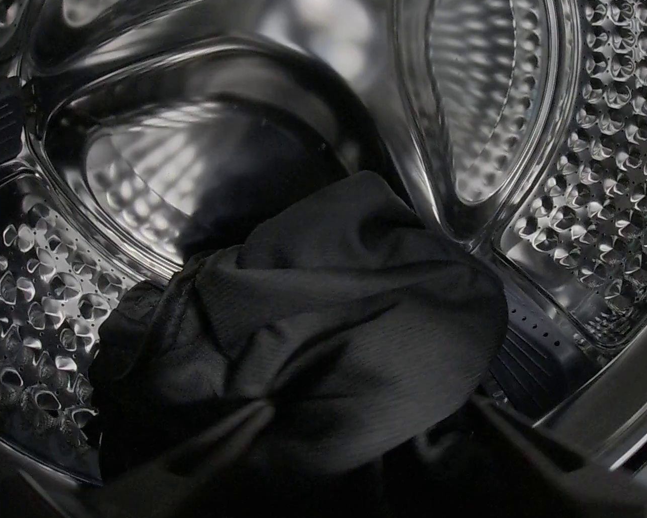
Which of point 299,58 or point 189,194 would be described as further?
point 189,194

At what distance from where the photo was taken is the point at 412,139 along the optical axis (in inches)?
7.05

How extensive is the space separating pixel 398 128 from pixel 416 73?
0.042m

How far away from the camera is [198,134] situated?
17.4 cm

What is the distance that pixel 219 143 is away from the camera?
179 millimetres

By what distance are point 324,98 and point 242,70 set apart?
5.7cm

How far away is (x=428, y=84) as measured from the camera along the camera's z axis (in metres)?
0.159

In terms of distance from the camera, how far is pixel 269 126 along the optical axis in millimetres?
175

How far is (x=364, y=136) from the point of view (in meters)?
0.177

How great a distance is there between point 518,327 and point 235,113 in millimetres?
359

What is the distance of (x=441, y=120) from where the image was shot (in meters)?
0.180

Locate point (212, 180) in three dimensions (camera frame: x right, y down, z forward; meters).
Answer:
(-0.085, -0.059, 0.192)

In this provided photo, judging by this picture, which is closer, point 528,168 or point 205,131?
point 205,131

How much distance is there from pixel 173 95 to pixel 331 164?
0.410ft

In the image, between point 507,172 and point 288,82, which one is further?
point 507,172

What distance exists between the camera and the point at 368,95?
0.157 meters

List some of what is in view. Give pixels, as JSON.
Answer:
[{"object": "black garment", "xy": [330, 324]}]

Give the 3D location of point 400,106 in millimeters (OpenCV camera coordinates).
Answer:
(51, -109, 164)
